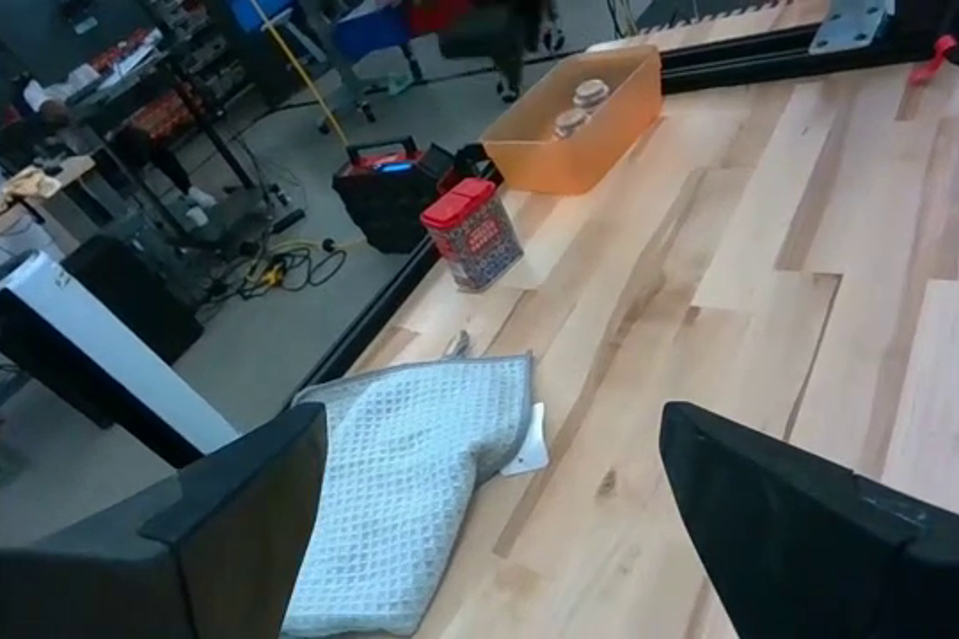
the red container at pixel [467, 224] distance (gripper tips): 41.8 cm
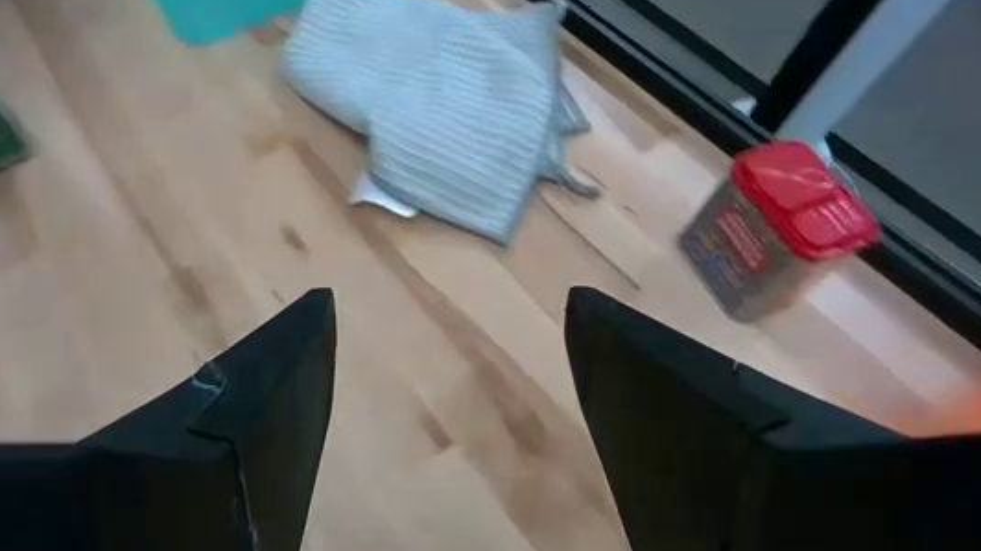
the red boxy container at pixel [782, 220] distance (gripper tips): 25.3 cm
